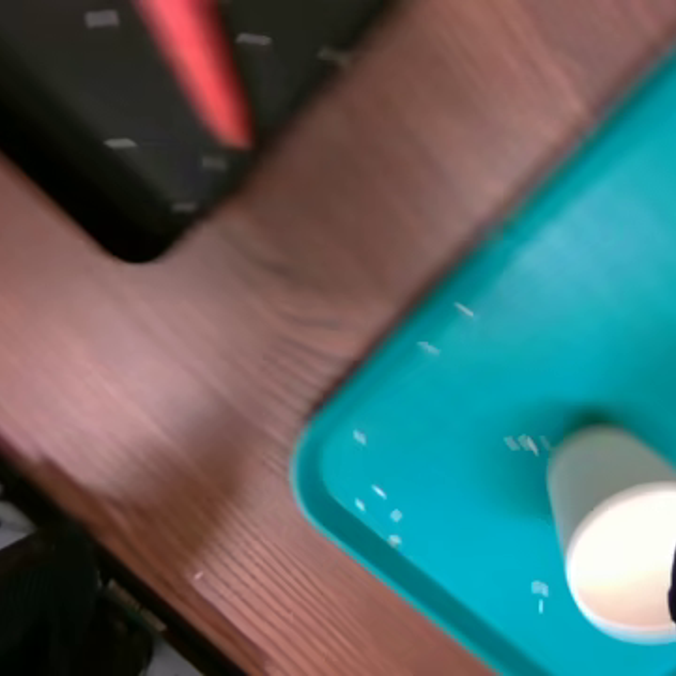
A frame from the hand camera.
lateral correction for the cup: right
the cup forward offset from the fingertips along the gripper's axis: 5.1 inches
